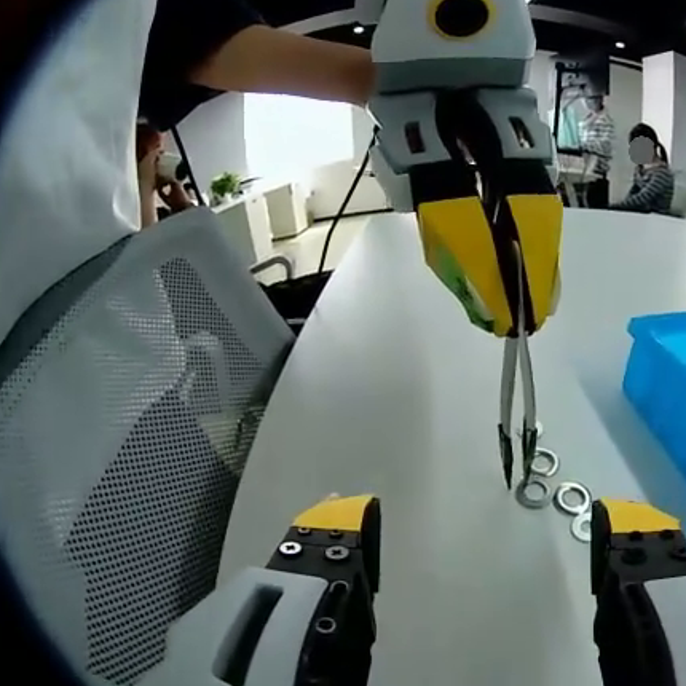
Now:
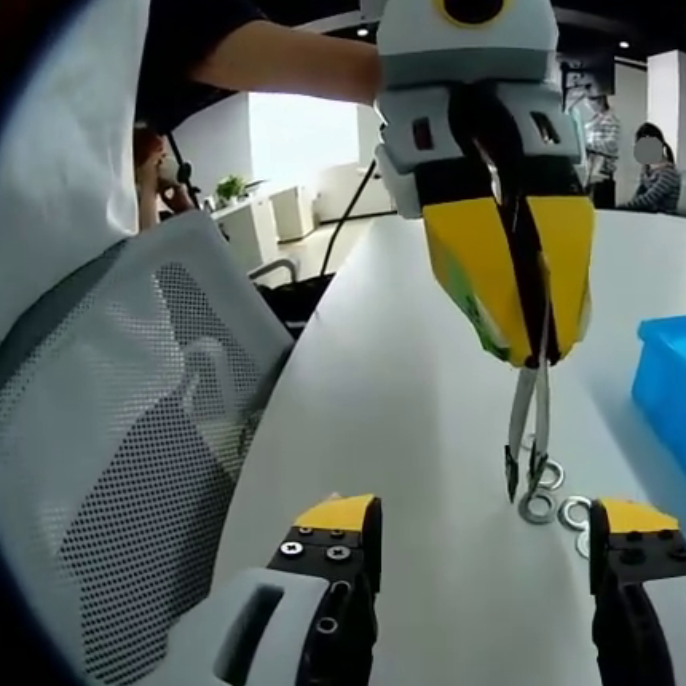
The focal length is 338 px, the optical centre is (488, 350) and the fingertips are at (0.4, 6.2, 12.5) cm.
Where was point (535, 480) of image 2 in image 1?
[528, 463]
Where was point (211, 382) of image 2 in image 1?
[207, 375]
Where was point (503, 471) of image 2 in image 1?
[498, 453]
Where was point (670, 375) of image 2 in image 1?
[659, 370]
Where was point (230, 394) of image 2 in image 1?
[228, 388]
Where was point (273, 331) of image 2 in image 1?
[275, 326]
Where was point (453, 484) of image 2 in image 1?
[450, 473]
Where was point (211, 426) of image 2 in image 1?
[212, 420]
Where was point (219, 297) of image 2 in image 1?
[222, 292]
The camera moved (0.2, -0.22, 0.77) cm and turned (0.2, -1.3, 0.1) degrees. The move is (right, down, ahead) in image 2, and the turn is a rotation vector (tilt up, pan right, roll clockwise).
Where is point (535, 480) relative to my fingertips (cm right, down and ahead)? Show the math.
In image 1: (528, 463)
Lens distortion: too large to triangulate
Depth by eye ≈ 13.8 cm
Right of the camera ≈ 2.0 cm
Down from the camera ≈ 5.7 cm
Offset = (right, down, depth) − fingertips = (2.0, 5.7, 13.8) − (0.4, 6.2, 12.5) = (1.6, -0.5, 1.3) cm
If I closed now, would that point be between the fingertips? maybe
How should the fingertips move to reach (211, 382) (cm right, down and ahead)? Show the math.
In image 1: (207, 375)
Lens distortion: too large to triangulate
Depth by eye ≈ 18.6 cm
Right of the camera ≈ -20.5 cm
Down from the camera ≈ 2.3 cm
Offset = (right, down, depth) − fingertips = (-20.5, 2.3, 18.6) − (0.4, 6.2, 12.5) = (-20.9, -3.9, 6.1) cm
If I closed now, would that point be between the fingertips? no
